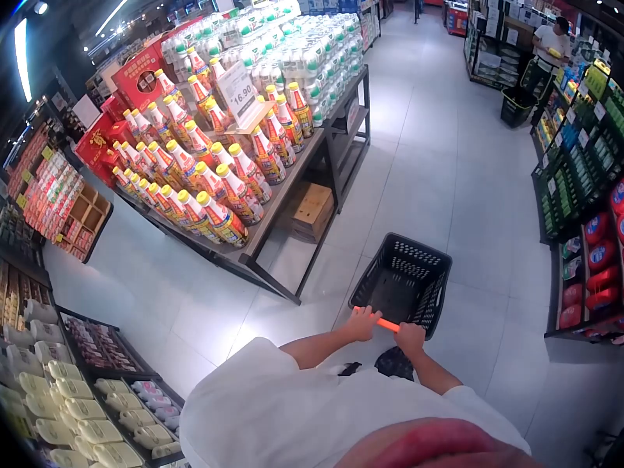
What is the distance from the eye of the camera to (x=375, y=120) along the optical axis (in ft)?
8.16

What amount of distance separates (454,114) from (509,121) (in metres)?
0.81

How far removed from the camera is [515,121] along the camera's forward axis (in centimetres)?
186.2

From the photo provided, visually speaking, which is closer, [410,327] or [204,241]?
[410,327]

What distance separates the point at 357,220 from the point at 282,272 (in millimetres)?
700

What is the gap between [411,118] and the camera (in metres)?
2.20

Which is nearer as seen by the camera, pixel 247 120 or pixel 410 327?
pixel 410 327

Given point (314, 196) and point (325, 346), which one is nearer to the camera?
point (325, 346)

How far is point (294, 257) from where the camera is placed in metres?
1.78

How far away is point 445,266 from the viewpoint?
109.4cm

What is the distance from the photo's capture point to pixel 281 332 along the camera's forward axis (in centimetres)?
162.9

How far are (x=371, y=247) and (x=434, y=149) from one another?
114.7cm

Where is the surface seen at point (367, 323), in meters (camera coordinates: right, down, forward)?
(0.159, 0.259, 0.653)

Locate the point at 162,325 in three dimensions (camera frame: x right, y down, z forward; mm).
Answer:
(-1281, 795, 1674)

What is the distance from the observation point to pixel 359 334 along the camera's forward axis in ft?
2.05

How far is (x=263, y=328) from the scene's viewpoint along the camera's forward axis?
5.350ft

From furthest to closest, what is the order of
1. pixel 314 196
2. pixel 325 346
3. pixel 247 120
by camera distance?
pixel 314 196 > pixel 247 120 > pixel 325 346

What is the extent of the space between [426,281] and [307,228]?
839 mm

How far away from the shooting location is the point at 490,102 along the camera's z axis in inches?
82.65

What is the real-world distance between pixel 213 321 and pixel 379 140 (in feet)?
7.43

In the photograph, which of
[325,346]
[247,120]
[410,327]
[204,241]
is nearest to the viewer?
[325,346]

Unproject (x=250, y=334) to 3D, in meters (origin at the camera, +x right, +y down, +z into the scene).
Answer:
(-0.463, 0.750, 1.653)

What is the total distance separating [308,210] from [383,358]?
0.99 meters
